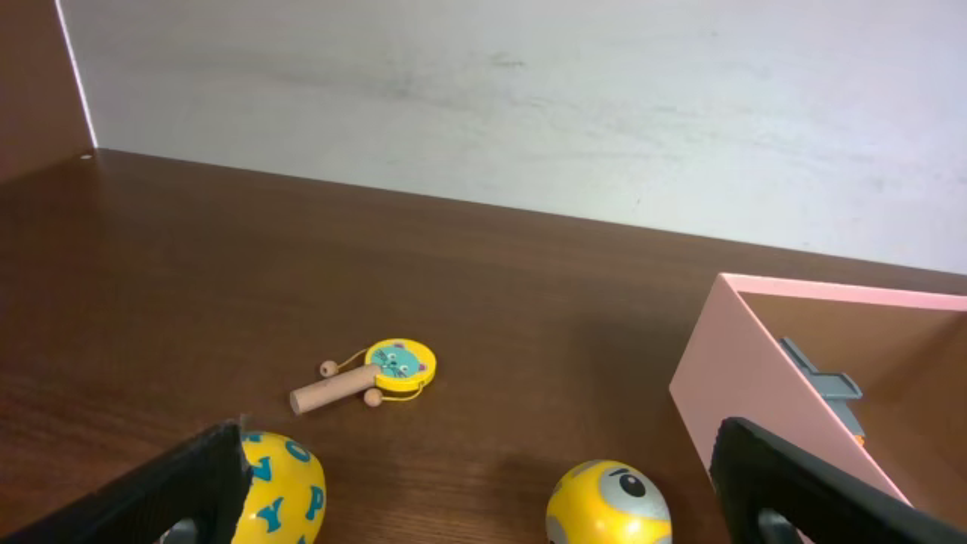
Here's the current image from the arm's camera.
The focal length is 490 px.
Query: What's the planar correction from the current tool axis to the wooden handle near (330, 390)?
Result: The sideways and vertical offset from the gripper's axis to the wooden handle near (330, 390) is 9.7 cm to the left and 12.9 cm down.
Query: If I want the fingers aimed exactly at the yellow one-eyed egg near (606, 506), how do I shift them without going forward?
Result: 5.4 cm to the right and 11.5 cm down in the gripper's own frame.
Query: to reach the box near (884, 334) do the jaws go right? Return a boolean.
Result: true
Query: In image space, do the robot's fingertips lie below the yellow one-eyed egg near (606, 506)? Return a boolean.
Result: False.
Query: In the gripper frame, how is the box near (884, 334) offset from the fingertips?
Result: In the end effector's own frame, reaching the box near (884, 334) takes a move of 27.8 cm to the right, 11.5 cm down and 21.5 cm forward.
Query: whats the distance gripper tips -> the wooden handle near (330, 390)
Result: Around 23.6 cm to the wooden handle near (330, 390).
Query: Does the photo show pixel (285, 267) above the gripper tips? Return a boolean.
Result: True.
